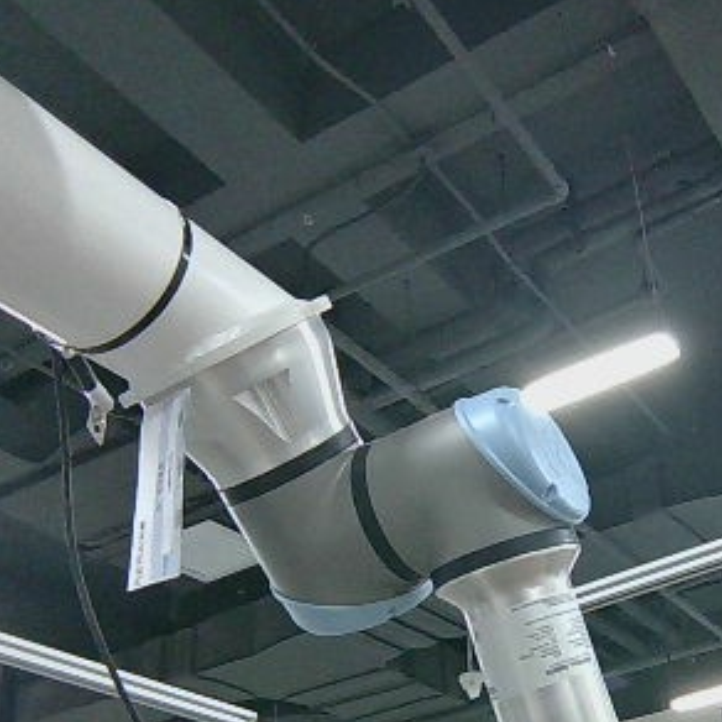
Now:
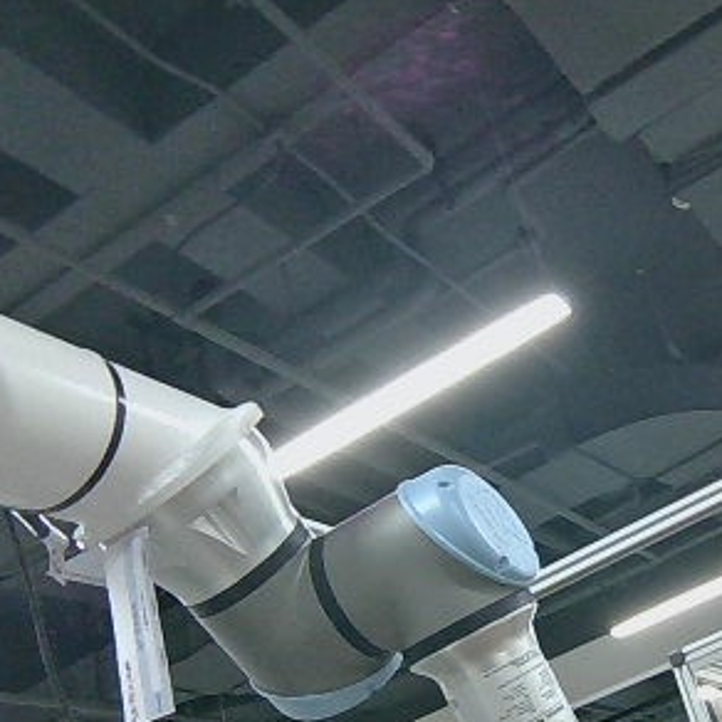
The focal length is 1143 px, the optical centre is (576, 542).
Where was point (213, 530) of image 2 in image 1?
[258, 408]
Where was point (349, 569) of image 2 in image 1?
[391, 479]
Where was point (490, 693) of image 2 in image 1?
[515, 629]
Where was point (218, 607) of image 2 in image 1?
[250, 493]
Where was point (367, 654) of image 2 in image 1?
[398, 574]
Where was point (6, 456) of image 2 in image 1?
[58, 278]
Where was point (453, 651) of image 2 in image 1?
[483, 576]
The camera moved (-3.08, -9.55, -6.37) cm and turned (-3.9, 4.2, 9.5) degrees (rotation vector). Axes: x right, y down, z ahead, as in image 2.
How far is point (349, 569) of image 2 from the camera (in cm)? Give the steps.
Match in image 1: (391, 479)
Lens distortion: small
Corrected for the turn = (391, 479) rotated by (3.9, -4.2, -9.5) degrees = (288, 438)
Disparity in y = 438 - 569 = -131 px
Pixels from centre = 438 - 542 = -104 px
Depth = (focal length × move down - pixels from centre × move ahead) / disparity = (1143 × (-9.55) - (-104) × (-6.37)) / (-131) = (-10915.65 - 662.48) / (-131) = -11578.13 / (-131) = 88.4 cm
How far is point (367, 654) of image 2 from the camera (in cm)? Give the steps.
Match in image 1: (398, 574)
Lens distortion: small
Corrected for the turn = (398, 574) rotated by (3.9, -4.2, -9.5) degrees = (313, 533)
Disparity in y = 533 - 654 = -121 px
Pixels from centre = 533 - 542 = -9 px
Depth = (focal length × move down - pixels from centre × move ahead) / disparity = (1143 × (-9.55) - (-9) × (-6.37)) / (-121) = (-10915.65 - 57.33) / (-121) = -10972.98 / (-121) = 90.7 cm
